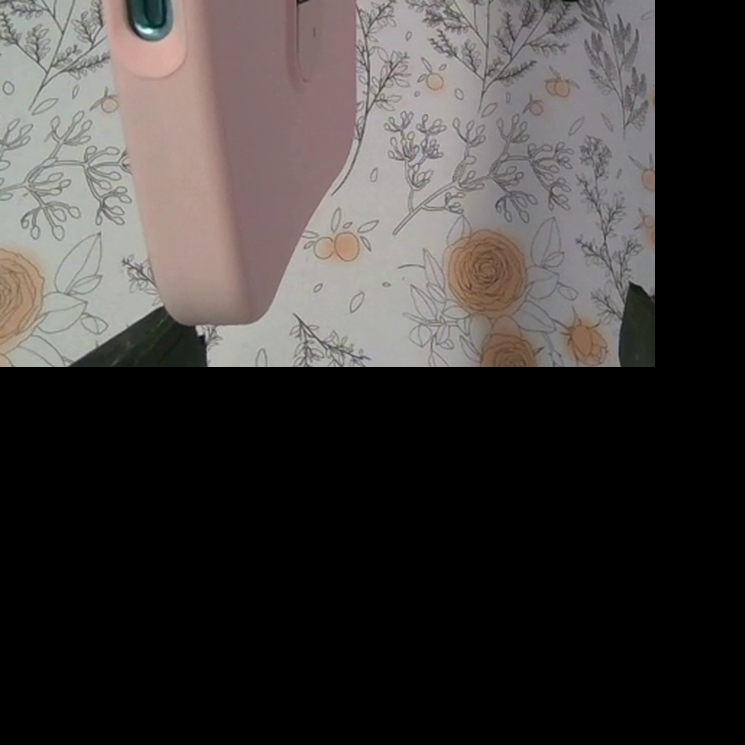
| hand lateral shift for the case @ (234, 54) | 2.4 centimetres to the left |
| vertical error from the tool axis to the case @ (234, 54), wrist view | 4.6 centimetres up |
